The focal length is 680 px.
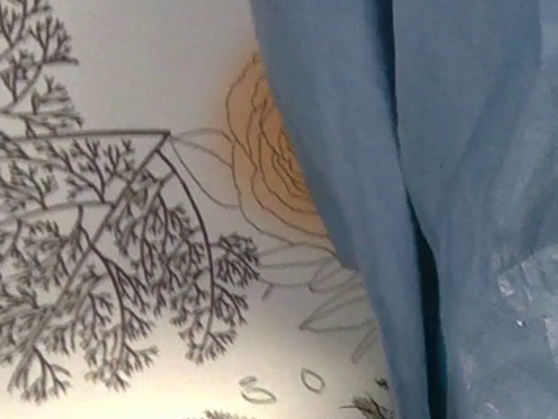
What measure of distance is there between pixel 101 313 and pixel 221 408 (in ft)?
0.088

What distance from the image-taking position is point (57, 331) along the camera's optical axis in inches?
4.68

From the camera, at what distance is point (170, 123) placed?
119mm

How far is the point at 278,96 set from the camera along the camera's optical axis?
0.386ft

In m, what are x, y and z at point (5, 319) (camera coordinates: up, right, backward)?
(-0.017, -0.042, -0.117)

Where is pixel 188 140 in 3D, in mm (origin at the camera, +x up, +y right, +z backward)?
(12, -14, -120)

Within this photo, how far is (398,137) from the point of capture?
11.4 centimetres

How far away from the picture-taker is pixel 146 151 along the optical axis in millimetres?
119

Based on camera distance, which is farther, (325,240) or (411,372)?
(325,240)

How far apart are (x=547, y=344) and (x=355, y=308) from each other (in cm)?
3.8

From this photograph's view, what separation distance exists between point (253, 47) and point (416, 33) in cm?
2.8

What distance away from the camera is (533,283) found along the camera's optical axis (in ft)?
0.401

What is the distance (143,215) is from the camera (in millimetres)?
120

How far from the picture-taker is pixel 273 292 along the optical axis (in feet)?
0.410

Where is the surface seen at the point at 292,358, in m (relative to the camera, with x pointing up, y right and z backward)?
(-0.027, 0.003, -0.127)

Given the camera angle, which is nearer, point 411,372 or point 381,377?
point 411,372

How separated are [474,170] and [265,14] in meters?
0.044

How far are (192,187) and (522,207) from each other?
0.059 m

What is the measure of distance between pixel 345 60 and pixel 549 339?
0.065 meters

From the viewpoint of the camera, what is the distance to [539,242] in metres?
0.121
